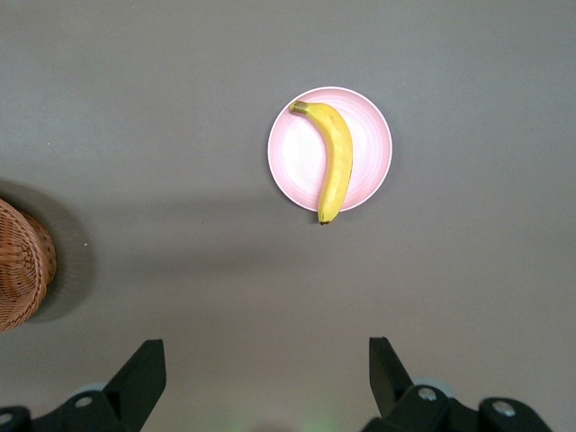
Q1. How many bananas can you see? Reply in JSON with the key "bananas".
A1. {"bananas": 1}

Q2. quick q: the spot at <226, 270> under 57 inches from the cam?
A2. Yes.

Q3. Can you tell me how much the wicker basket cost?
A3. I can't tell its price from a photo.

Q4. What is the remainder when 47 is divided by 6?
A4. The remainder is 5, because 6 times 7 is 42 and 47 minus 42 is 5.

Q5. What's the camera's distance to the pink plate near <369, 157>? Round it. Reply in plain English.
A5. I'd say 22 inches.

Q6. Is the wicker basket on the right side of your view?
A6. No, it's on the left.

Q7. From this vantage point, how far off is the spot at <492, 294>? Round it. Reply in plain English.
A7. I'd say 24 inches.

